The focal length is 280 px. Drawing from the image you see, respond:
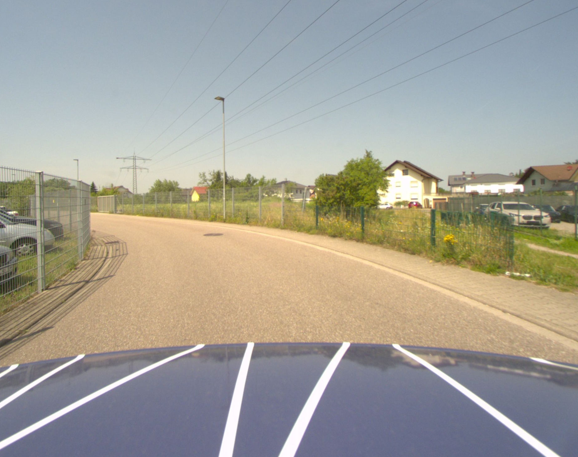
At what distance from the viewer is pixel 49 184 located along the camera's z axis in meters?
4.82

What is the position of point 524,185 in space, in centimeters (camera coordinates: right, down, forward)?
(5091, -985, 6925)

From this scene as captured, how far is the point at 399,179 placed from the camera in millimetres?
68530

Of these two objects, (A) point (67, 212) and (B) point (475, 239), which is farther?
(B) point (475, 239)

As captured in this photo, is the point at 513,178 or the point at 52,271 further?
the point at 513,178

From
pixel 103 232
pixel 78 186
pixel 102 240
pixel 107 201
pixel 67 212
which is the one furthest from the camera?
pixel 107 201

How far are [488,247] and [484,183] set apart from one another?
313ft

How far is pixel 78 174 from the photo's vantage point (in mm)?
36552

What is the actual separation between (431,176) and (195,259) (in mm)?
70828

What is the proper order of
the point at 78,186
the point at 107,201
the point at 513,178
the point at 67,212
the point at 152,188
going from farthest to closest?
the point at 513,178 > the point at 152,188 > the point at 107,201 > the point at 78,186 > the point at 67,212

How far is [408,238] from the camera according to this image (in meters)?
8.75

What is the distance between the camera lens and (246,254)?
8373 millimetres

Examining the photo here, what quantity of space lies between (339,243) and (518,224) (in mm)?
14372

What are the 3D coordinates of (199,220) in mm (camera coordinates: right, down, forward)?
(-6259, -556, 18873)

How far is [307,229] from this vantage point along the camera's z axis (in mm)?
12022

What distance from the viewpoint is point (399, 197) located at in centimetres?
6906

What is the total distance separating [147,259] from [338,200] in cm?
1589

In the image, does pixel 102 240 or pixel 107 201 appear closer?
pixel 102 240

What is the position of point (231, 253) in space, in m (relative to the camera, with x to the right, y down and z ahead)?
(-1.78, 0.76, 8.60)

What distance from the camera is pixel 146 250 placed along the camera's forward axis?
915 cm

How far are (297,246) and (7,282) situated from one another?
734cm

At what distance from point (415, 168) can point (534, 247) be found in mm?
62053

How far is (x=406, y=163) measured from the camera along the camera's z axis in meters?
70.7
